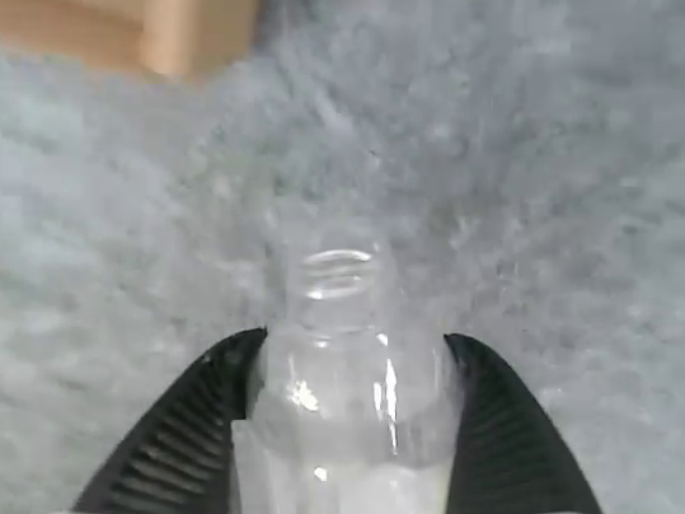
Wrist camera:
**How far do you reckon pixel (585, 311) is from pixel (160, 419)? Use centimeters. Return JSON.**
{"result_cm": 12.5}

**Looking at this photo, what's the depth of pixel (70, 204)? Use centimeters. Return JSON.**
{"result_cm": 16.6}

**So is pixel (465, 153) further from the camera than 37 cm, would you say? Return JSON.**
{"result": false}

**Tell me the distance between the camera and pixel (543, 439). Use centimeters. Return JSON.**
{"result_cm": 9.5}

**depth of pixel (89, 299)
Use centimeters. Return JSON.**
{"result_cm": 17.9}

**Pixel (160, 419) is how far from the camera? Use centimeters. Return JSON.**
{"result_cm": 10.3}

**How far is pixel (458, 65) from me, looking through this camera? Use centimeters. Return JSON.**
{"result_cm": 14.2}

